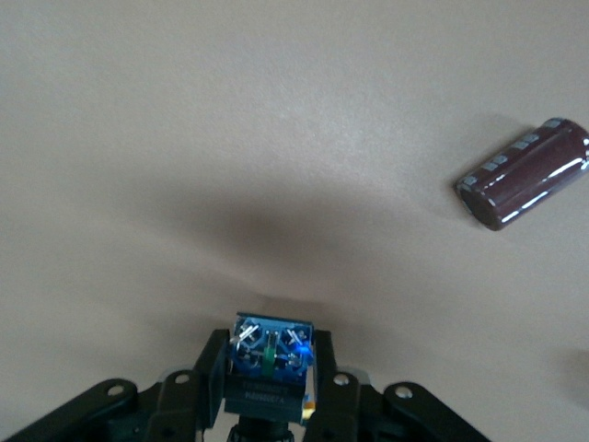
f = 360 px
From where this photo was taken, how far away is point column 412, row 428 in cm? Roughly is fine.
Around 10cm.
Locate the dark cylindrical capacitor with one point.
column 524, row 174
